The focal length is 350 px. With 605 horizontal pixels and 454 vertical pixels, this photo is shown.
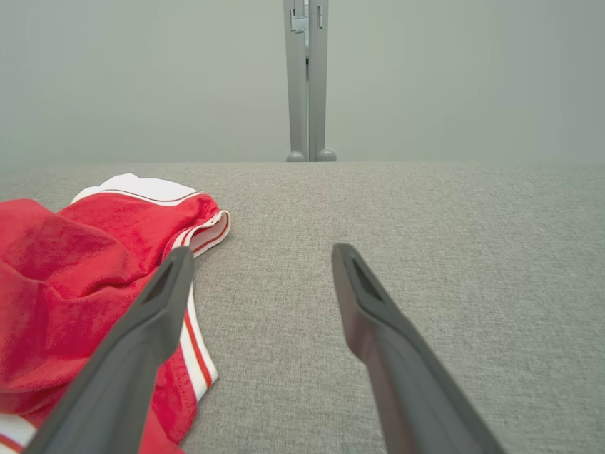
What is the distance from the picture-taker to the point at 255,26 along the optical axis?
622 millimetres

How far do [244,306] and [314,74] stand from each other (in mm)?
564

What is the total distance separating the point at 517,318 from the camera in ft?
0.741

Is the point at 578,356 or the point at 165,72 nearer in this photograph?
the point at 578,356

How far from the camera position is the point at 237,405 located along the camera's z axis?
175 mm

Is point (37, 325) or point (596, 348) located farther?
point (596, 348)

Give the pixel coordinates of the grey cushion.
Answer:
[471,258]

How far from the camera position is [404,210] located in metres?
0.320

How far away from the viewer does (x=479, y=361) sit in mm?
202

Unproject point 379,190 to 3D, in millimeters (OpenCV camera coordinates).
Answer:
(73, -35, 353)

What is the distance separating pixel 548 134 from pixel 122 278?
2.646ft

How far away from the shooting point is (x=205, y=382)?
177mm

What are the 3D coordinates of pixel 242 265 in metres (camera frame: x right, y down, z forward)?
(-0.045, 0.029, 0.257)

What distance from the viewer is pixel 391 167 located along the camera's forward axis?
40.6cm

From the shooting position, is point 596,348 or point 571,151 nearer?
point 596,348

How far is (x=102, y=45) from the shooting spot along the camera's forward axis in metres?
0.622

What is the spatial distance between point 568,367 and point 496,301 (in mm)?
48

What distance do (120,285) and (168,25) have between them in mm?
602
